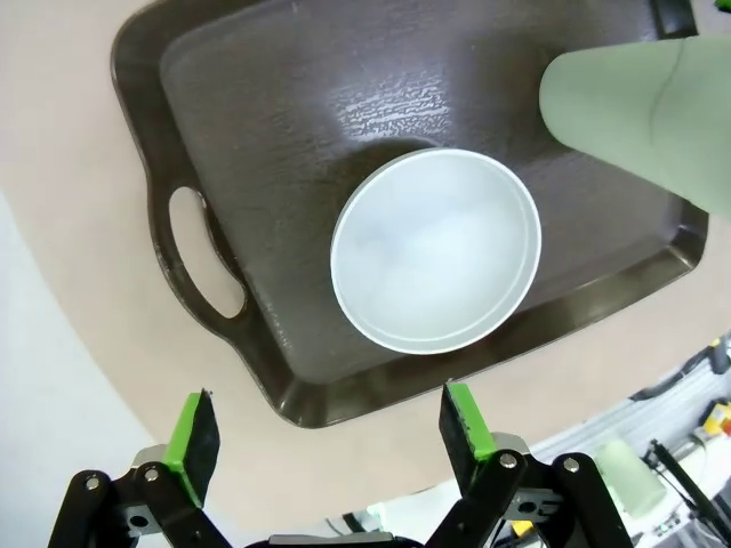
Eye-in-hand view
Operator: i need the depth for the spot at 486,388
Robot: Measured from the camera, the spot at 486,388 is 33.2 centimeters away.
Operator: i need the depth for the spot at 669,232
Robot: Measured from the camera, the spot at 669,232 is 29.2 centimeters away.
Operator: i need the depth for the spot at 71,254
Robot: Measured from the camera, the spot at 71,254 is 23.4 centimeters away.
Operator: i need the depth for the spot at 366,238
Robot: Measured from the camera, the spot at 366,238 is 23.8 centimeters away.
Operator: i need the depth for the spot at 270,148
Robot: Measured from the camera, the spot at 270,148 is 22.4 centimeters away.
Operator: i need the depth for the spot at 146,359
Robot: Measured from the camera, the spot at 146,359 is 27.6 centimeters away.
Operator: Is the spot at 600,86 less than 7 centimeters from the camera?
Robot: no
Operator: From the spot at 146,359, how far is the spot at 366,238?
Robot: Between the spot at 146,359 and the spot at 366,238, the distance is 18.4 centimeters.
